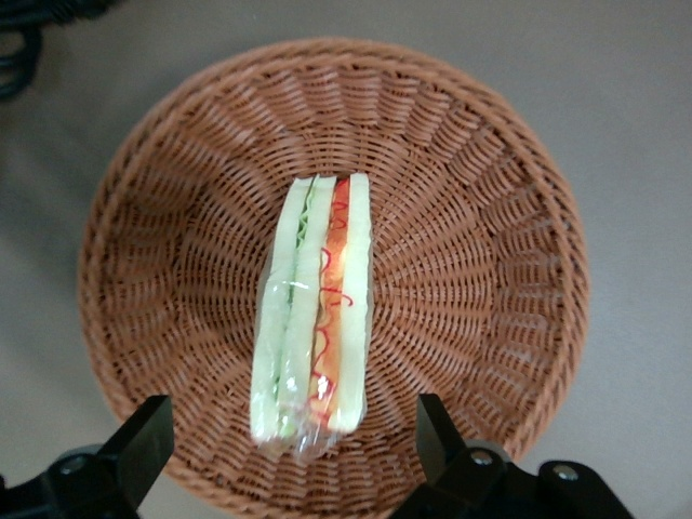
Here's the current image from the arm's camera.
Depth reading at point (507, 500)?
[A] 9.7 cm
[B] 4.7 cm
[C] 20.1 cm
A
Depth reading at point (245, 316)?
[A] 28.5 cm
[B] 13.1 cm
A
Depth reading at point (22, 394)?
[A] 30.8 cm
[B] 62.4 cm
A
Depth reading at point (89, 62)?
[A] 57.1 cm
[B] 118.4 cm
[C] 27.5 cm
C
Depth reading at point (466, 375)?
[A] 17.2 cm
[B] 48.4 cm
[C] 28.9 cm
[D] 81.2 cm
C
Depth reading at point (216, 127)?
[A] 7.6 cm
[B] 24.6 cm
[C] 11.3 cm
[D] 16.7 cm
B
How far away from the viewer does point (350, 248) sit?
[A] 11.9 cm
[B] 39.5 cm
[C] 21.6 cm
C
